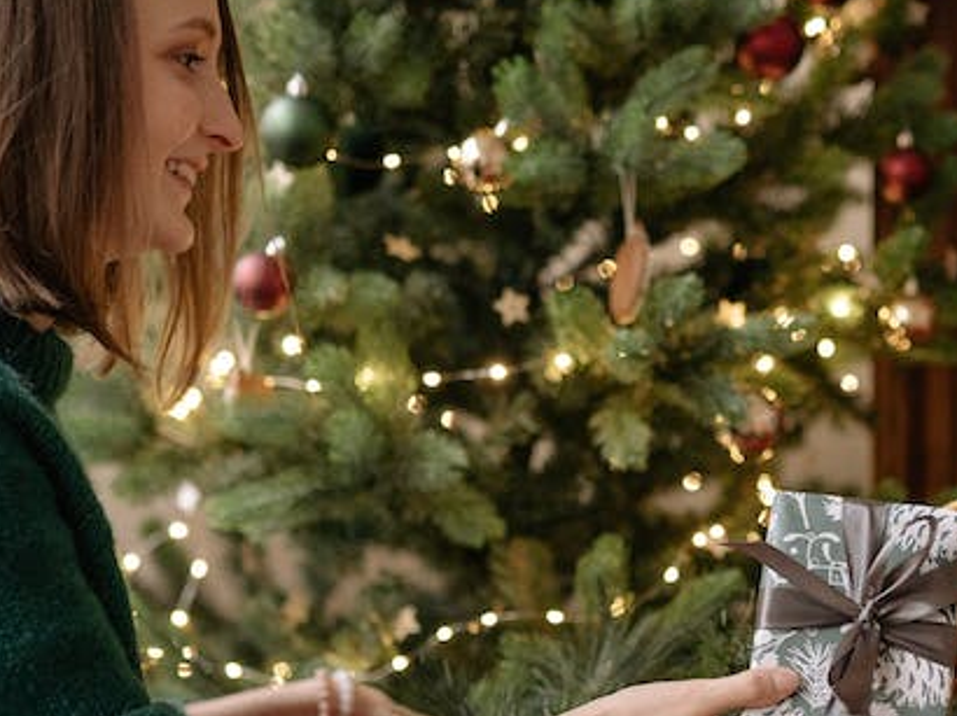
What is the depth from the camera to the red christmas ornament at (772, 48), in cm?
200.4
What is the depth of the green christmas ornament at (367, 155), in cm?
203.7
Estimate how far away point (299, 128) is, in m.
1.895
